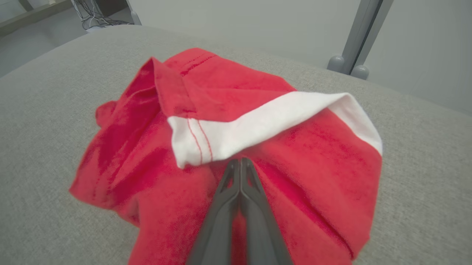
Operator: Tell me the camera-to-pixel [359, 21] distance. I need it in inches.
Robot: It's 16.1 inches away.
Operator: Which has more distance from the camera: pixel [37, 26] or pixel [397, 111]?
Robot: Pixel [37, 26] is farther.
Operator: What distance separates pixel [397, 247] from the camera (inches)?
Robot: The camera is 4.2 inches from pixel [397, 247].
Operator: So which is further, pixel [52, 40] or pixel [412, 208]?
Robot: Pixel [52, 40] is further away.
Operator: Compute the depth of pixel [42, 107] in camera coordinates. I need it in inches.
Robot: Roughly 9.0 inches from the viewpoint.
